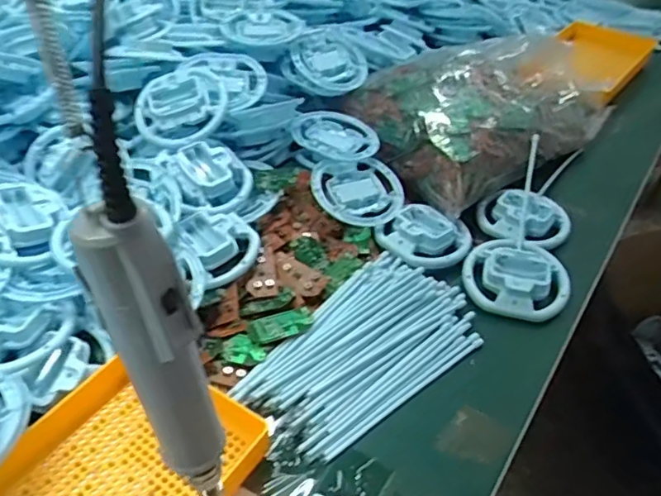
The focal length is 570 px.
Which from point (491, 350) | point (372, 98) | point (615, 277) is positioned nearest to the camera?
point (491, 350)

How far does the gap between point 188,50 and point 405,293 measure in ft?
1.377

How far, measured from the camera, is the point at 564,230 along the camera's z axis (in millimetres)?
611

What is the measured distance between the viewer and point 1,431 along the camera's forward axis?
1.301ft

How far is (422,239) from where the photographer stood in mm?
598

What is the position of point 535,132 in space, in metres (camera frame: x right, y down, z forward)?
(0.226, -0.127, 0.628)

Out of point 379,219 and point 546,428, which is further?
point 546,428

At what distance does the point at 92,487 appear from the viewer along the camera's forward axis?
417 mm

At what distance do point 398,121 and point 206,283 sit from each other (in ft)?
0.970

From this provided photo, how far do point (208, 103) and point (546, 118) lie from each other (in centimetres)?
37.7

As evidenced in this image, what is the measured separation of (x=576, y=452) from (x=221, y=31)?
0.927 metres

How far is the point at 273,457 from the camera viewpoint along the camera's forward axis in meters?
0.454

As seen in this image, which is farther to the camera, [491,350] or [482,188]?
[482,188]

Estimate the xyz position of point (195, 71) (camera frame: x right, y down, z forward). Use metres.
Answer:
(-0.151, -0.198, 0.639)

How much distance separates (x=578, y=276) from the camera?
563 millimetres

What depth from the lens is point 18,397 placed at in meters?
0.414

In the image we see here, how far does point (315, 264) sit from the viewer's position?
0.584 meters

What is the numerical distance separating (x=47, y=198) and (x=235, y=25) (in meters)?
0.337

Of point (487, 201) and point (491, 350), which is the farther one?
point (487, 201)

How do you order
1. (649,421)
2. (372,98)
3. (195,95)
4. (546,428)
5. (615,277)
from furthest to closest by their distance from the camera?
(615,277) > (546,428) > (649,421) > (372,98) > (195,95)

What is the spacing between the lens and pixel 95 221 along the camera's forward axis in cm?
20.7

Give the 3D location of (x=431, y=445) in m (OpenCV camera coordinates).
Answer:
(0.084, 0.163, 0.471)

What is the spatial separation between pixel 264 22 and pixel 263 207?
0.288 meters
